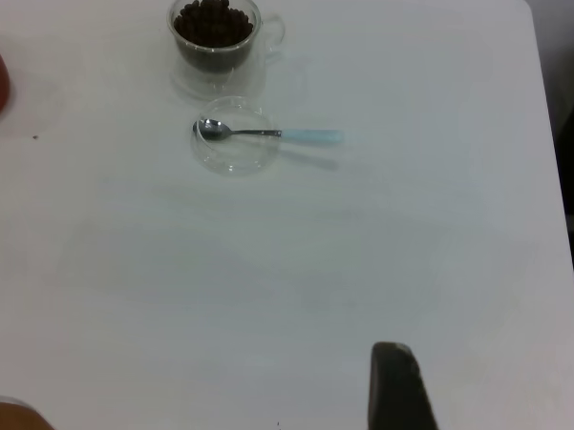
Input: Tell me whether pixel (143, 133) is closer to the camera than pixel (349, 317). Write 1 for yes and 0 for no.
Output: 0
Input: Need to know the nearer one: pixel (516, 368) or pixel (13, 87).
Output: Pixel (516, 368).
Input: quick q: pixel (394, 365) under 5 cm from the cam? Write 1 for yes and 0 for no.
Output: 0
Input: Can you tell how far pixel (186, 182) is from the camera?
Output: About 54.1 cm.
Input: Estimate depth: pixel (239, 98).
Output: About 59.9 cm.
